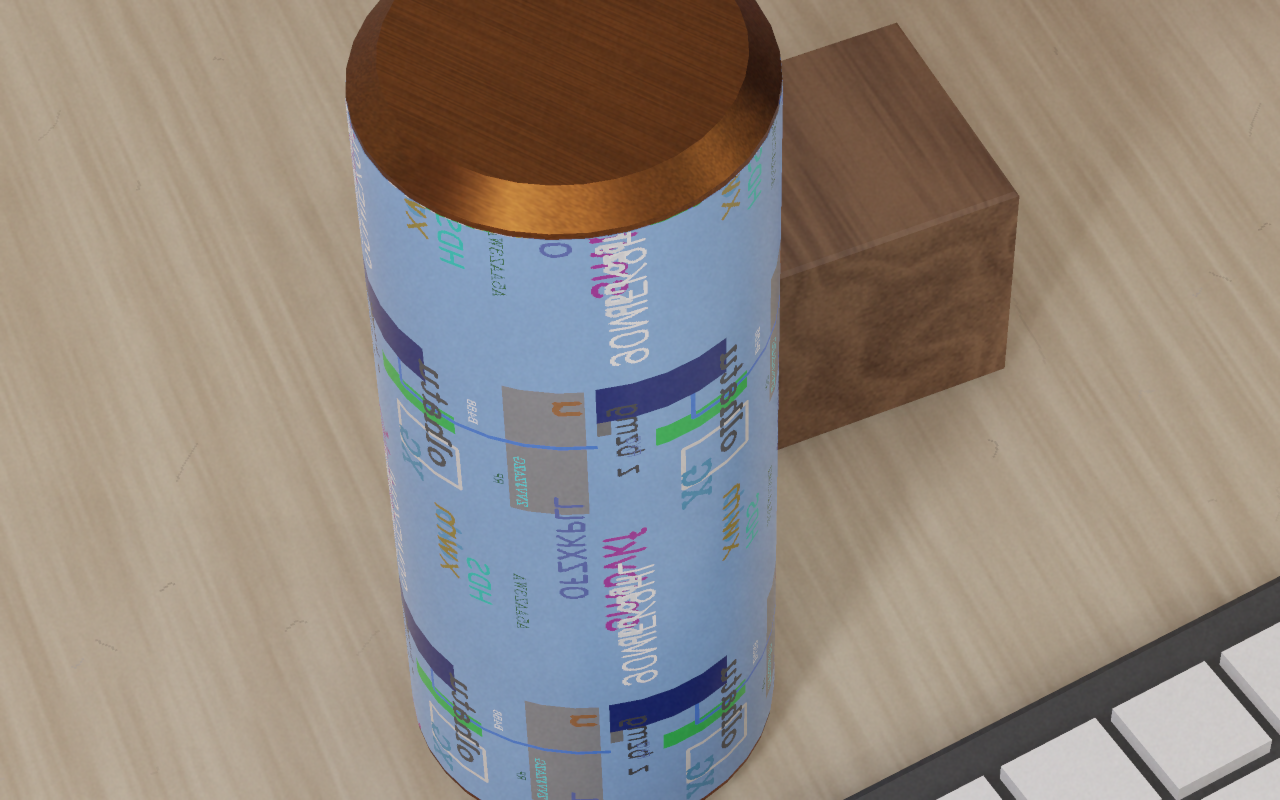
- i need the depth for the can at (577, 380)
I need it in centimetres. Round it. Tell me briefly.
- Somewhere near 45 centimeters.
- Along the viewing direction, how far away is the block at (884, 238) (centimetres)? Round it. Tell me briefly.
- About 55 centimeters.
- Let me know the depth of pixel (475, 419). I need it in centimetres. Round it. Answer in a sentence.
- It's 46 centimeters away.
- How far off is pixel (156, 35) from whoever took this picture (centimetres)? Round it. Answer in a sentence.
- It's 64 centimeters away.
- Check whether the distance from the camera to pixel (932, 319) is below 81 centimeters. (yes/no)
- yes
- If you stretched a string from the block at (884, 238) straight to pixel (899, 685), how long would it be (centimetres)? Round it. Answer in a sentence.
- It's about 7 centimeters.
